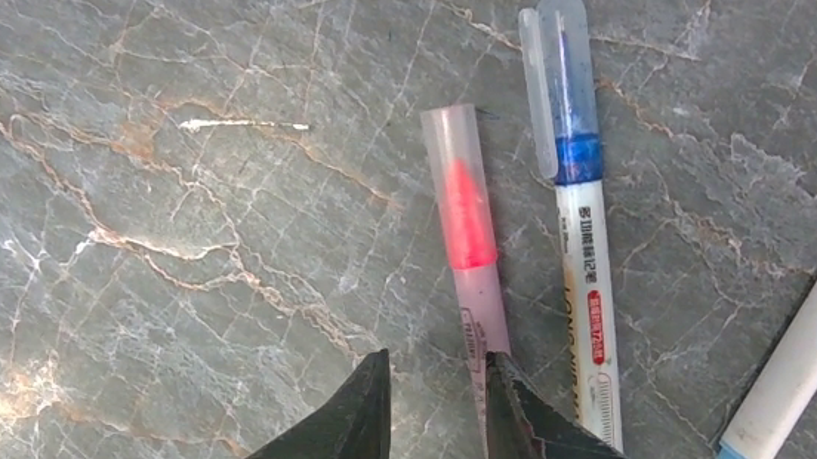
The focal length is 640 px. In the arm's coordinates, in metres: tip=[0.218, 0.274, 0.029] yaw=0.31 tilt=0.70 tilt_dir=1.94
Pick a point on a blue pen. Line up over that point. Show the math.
Blue pen: at (580, 216)
Spot straight below the gripper: (443, 339)
Error right in the picture ≈ 0.033 m
Error up in the picture ≈ 0.034 m
Picture right, in the arm's axes = (cos(yaw), sin(yaw)) = (cos(0.31), sin(0.31)) = (0.952, 0.305)
Picture up, in the arm's axes = (-sin(yaw), cos(yaw)) = (-0.305, 0.952)
Move = error right × picture right + error up × picture up = 0.033 × (0.952, 0.305) + 0.034 × (-0.305, 0.952) = (0.021, 0.042) m
New position = tip + move = (0.218, 0.274) + (0.021, 0.042) = (0.239, 0.316) m
Length of the move = √(0.021² + 0.042²) = 0.047 m
Lined up to begin with (within 0.02 m)? 0.047 ≥ 0.02, so no
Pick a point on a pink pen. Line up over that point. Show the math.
Pink pen: at (469, 253)
Spot straight below the gripper: (443, 339)
Error right in the picture ≈ 0.007 m
Error up in the picture ≈ 0.024 m
Picture right, in the arm's axes = (cos(yaw), sin(yaw)) = (cos(0.31), sin(0.31)) = (0.952, 0.305)
Picture up, in the arm's axes = (-sin(yaw), cos(yaw)) = (-0.305, 0.952)
Move = error right × picture right + error up × picture up = 0.007 × (0.952, 0.305) + 0.024 × (-0.305, 0.952) = (-0.001, 0.025) m
New position = tip + move = (0.218, 0.274) + (-0.001, 0.025) = (0.217, 0.299) m
Length of the move = √((-0.001)² + 0.025²) = 0.025 m
Lined up to begin with (within 0.02 m)? 0.025 ≥ 0.02, so no
